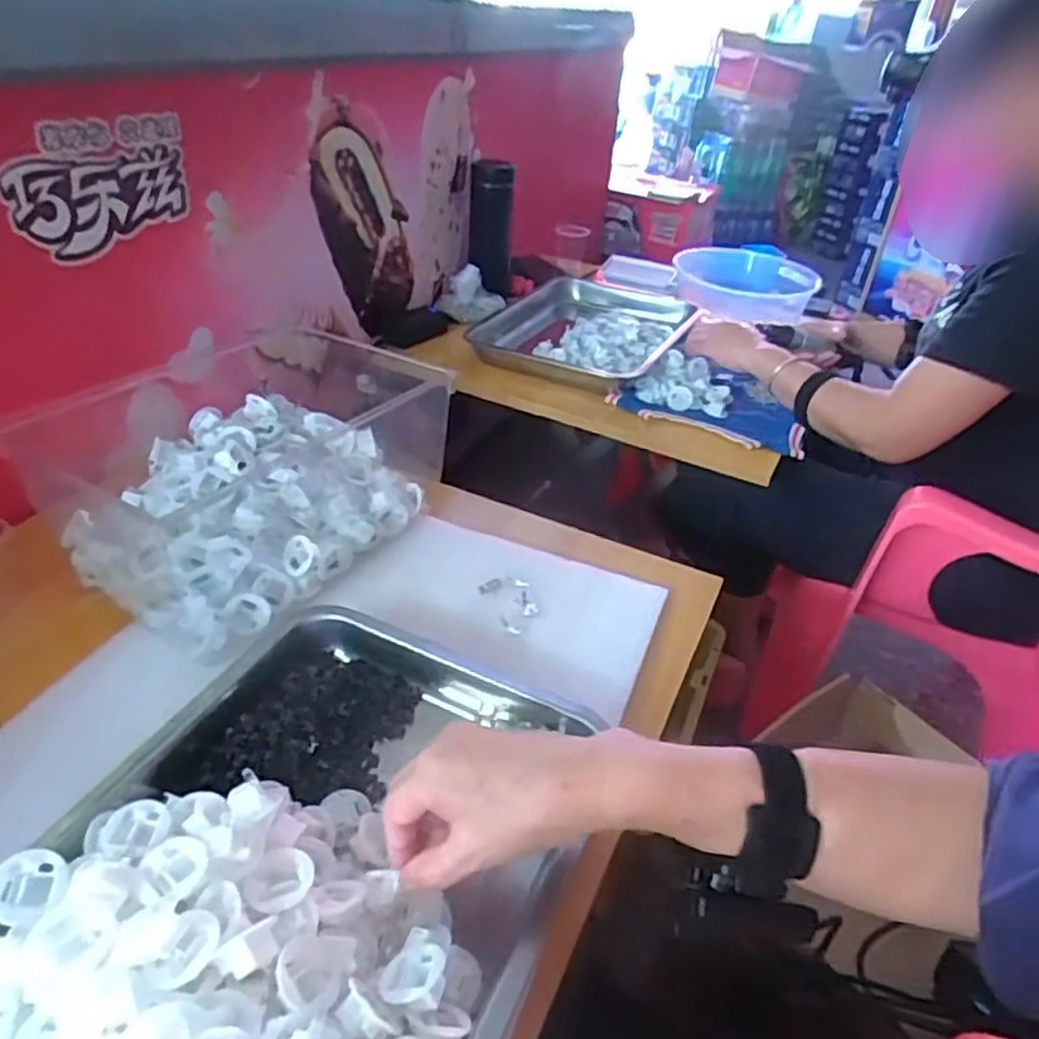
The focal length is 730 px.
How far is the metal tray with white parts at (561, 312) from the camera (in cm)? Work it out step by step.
Edges: (466, 339), (698, 310)
Actual size ~ 37.6 cm
Size in the image = sqrt((698 - 466)**2 + (339 - 310)**2) = 234 px
Depth = focal length * actual size / size in the image = 730 * 37.6 / 234 = 117.3 cm
